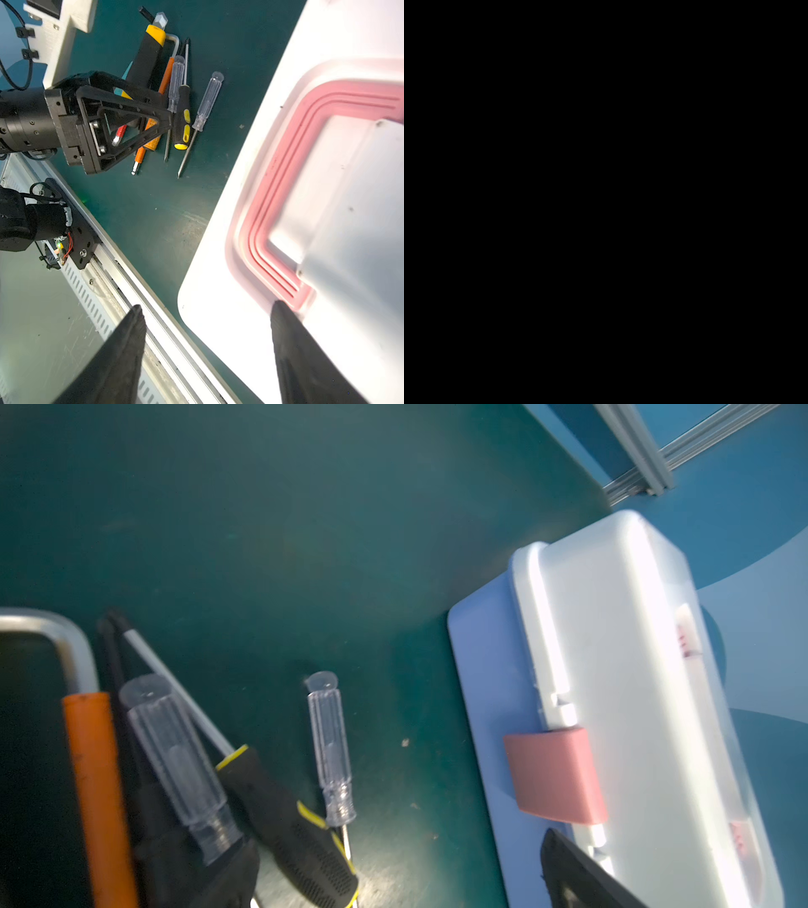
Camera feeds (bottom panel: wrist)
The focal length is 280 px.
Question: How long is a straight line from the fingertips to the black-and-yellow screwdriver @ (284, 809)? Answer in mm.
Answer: My estimate: 57 mm.

